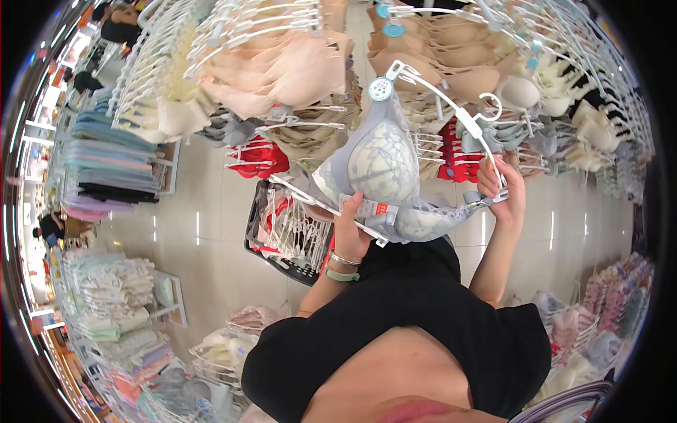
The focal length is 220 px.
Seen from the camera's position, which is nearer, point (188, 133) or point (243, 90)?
point (243, 90)

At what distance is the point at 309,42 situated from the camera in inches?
10.60

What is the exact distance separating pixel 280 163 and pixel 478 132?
37.69 inches

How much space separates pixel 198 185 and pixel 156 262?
3.605ft

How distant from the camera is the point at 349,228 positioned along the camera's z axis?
0.321 m

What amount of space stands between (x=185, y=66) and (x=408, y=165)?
0.589 m

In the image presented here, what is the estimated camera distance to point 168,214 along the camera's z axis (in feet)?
5.641

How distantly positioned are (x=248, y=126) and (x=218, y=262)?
129.2cm

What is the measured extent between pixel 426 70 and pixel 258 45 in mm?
369

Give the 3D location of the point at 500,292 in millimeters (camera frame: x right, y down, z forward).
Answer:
(335, 162, 300)

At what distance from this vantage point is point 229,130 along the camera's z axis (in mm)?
723

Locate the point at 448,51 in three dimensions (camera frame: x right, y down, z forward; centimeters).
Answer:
(27.0, -35.6, 33.4)

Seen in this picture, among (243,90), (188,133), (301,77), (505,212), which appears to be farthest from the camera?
(188,133)

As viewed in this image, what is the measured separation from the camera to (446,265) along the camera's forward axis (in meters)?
0.416

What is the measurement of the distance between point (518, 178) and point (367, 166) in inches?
9.35

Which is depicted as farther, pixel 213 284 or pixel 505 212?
pixel 213 284

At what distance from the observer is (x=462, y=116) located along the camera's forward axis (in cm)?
24.0

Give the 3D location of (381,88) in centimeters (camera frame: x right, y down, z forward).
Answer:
(7.5, -17.2, 26.7)

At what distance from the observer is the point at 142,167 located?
3.651ft

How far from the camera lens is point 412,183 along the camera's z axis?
27.5 cm

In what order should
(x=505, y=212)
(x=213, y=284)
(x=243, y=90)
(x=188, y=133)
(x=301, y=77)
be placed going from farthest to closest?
(x=213, y=284)
(x=188, y=133)
(x=243, y=90)
(x=301, y=77)
(x=505, y=212)

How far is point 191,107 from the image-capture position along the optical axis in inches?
17.32

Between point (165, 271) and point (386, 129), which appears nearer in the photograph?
point (386, 129)
